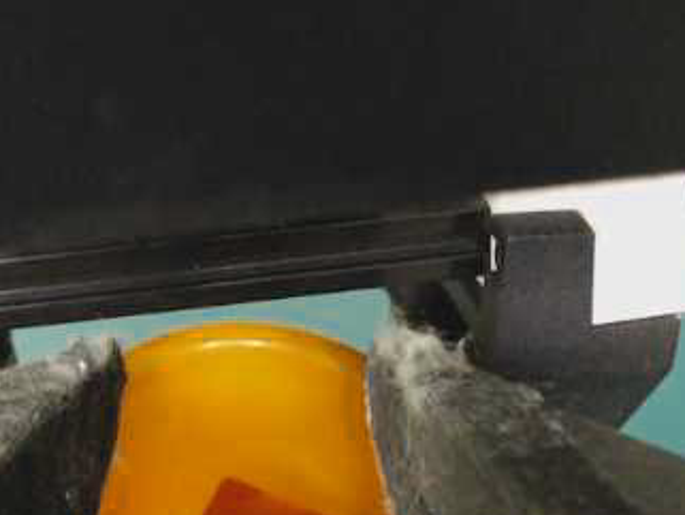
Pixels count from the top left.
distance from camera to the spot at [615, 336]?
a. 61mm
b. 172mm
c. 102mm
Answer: b.
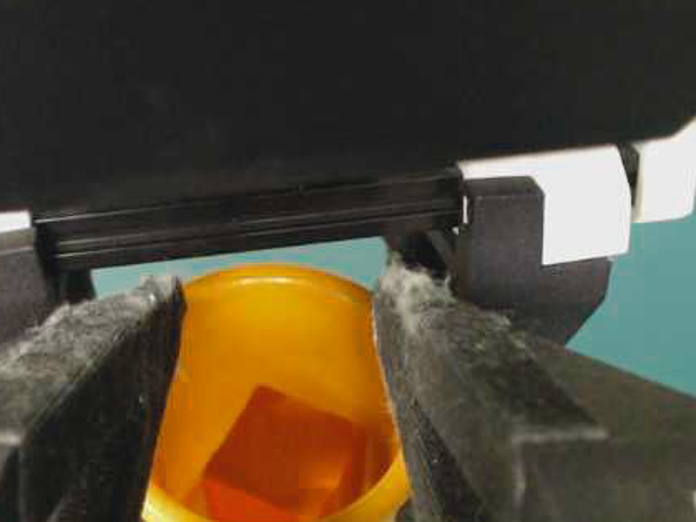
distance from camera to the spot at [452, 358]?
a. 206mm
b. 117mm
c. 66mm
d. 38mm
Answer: b.
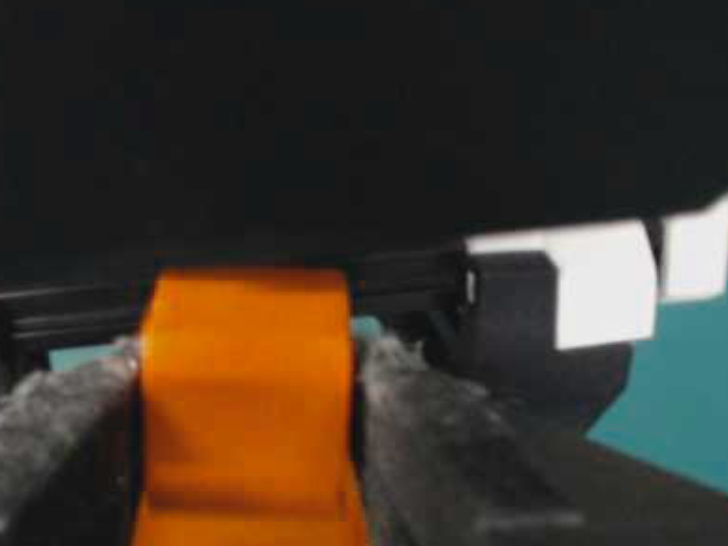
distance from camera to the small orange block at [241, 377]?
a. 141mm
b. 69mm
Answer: a.
